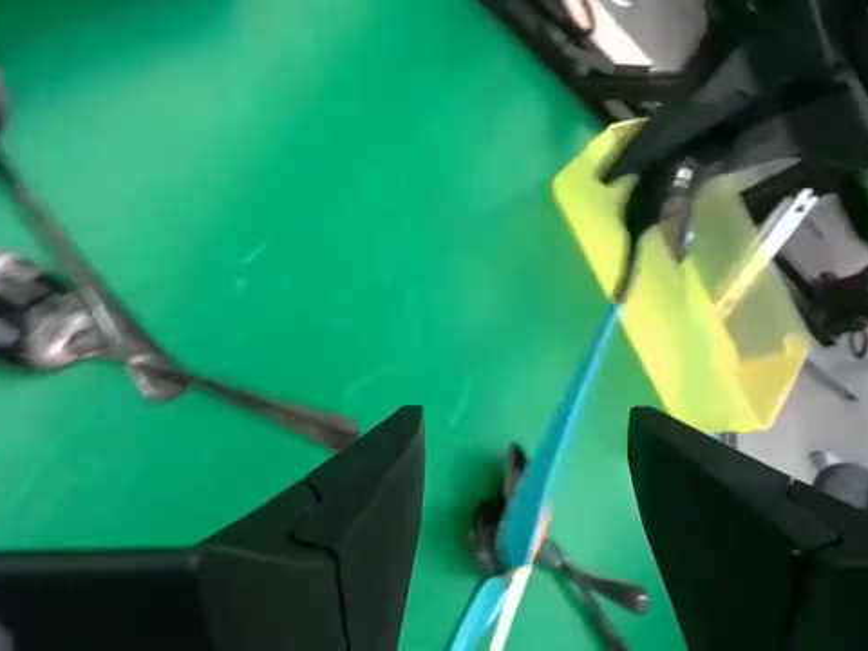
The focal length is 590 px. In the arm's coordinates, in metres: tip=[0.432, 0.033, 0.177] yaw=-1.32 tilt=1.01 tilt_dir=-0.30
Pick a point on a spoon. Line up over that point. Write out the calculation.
Spoon: pixel (0, 304)
Spot straight below the gripper: (219, 528)
Gap right in the picture ~ -0.089 m
Gap up in the picture ~ 0.062 m
Picture right, in the arm's axes = (cos(yaw), sin(yaw)) = (cos(-1.32), sin(-1.32)) = (0.248, -0.969)
Picture up, in the arm's axes = (-sin(yaw), cos(yaw)) = (0.969, 0.248)
Move = gap right * picture right + gap up * picture up = -0.089 * (0.248, -0.969) + 0.062 * (0.969, 0.248) = (0.038, 0.102) m
Target = tip + move = (0.432, 0.033) + (0.038, 0.102) = (0.470, 0.135) m
Distance to move = sqrt(0.038**2 + 0.102**2) = 0.109 m
Lined up to begin with (within 0.02 m)? 0.109 >= 0.02, so no
